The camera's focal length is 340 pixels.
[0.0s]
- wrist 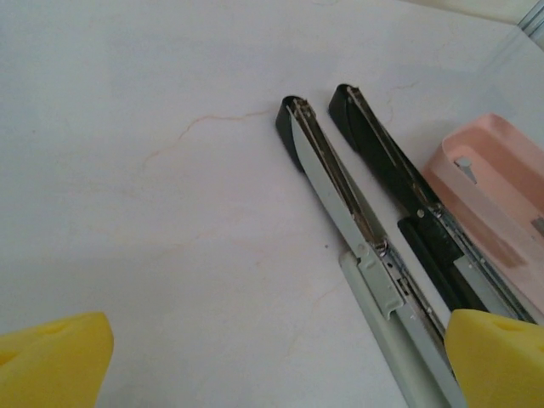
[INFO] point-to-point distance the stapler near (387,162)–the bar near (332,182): 6.9 centimeters
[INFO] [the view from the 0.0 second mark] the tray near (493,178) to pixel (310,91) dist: 21.5 centimeters
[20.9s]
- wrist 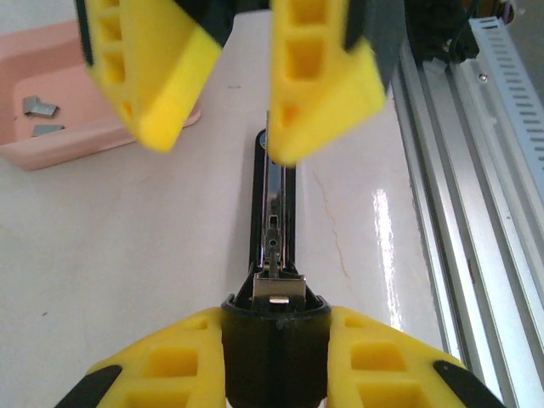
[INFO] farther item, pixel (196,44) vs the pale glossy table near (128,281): the pale glossy table near (128,281)
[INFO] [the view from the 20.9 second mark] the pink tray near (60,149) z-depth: 27.1 centimeters
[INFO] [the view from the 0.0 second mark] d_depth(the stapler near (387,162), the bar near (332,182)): 4.0 centimeters
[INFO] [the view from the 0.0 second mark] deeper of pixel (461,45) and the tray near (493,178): pixel (461,45)
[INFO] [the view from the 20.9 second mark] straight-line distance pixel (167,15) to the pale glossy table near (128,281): 19.3 centimeters
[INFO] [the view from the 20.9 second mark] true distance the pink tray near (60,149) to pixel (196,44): 19.7 centimeters
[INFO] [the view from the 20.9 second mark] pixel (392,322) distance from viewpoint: 24.1 centimeters
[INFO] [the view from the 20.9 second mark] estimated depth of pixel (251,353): 7.0 centimeters
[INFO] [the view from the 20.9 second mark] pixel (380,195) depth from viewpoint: 28.7 centimeters
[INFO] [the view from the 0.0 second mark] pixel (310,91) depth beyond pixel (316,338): 13.6 centimeters
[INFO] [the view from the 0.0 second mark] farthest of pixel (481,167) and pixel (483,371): pixel (481,167)
